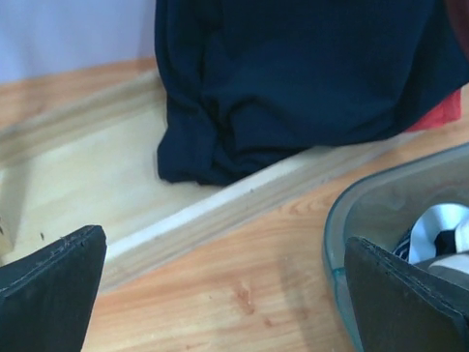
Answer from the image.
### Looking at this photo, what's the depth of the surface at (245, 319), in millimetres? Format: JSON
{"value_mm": 384}

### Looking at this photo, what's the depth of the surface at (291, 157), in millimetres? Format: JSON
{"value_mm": 433}

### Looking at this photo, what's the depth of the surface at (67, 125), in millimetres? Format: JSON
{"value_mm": 528}

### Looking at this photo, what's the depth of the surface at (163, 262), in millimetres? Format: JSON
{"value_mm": 422}

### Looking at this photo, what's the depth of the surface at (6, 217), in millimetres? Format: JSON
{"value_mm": 469}

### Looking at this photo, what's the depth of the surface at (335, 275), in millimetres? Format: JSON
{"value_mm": 320}

